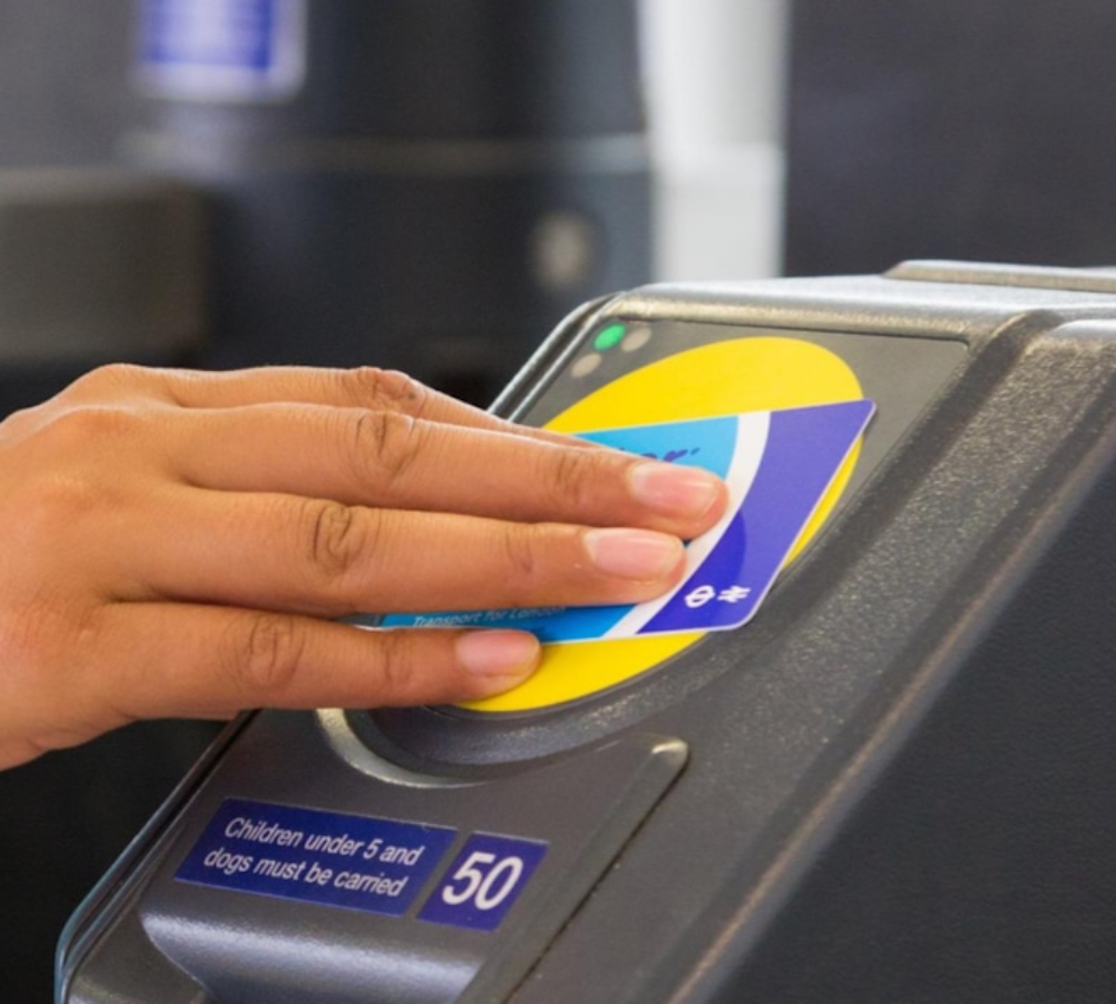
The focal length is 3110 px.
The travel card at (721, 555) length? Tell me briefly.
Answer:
It's about 90 mm long.
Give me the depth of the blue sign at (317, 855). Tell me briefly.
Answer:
It's about 518 mm away.
